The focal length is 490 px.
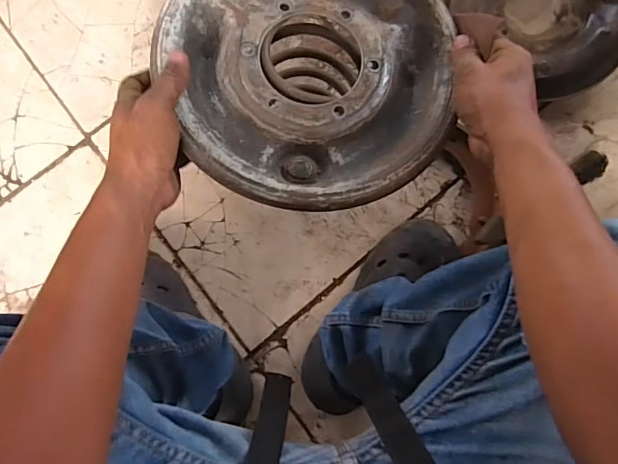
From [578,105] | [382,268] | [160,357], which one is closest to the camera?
[160,357]

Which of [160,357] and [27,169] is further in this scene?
[27,169]

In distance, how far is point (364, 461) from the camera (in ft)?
1.26

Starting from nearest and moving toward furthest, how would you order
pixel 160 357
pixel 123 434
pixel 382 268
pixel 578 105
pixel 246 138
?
pixel 123 434, pixel 246 138, pixel 160 357, pixel 382 268, pixel 578 105

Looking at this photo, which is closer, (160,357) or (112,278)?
(112,278)

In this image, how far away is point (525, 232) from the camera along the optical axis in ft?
1.14

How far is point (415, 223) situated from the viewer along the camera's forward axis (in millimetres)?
693

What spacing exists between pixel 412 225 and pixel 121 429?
45.8 centimetres

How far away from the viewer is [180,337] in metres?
0.56

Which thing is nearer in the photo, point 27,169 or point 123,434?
point 123,434

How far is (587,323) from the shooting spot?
309 millimetres

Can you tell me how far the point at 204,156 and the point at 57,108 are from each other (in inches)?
18.88

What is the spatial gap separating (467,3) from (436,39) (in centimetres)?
33.8

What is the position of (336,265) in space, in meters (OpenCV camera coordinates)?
(0.039, 0.044, 0.722)

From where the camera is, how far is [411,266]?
668mm

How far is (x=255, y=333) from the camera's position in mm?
714

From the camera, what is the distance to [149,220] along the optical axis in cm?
35.8

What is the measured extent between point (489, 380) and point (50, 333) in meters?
0.30

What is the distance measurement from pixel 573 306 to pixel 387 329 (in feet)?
0.82

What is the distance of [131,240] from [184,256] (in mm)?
382

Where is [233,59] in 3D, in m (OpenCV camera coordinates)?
(-0.067, -0.155, 0.412)

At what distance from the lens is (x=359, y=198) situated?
395 mm

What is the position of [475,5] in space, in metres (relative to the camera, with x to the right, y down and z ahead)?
(0.249, -0.342, 0.700)
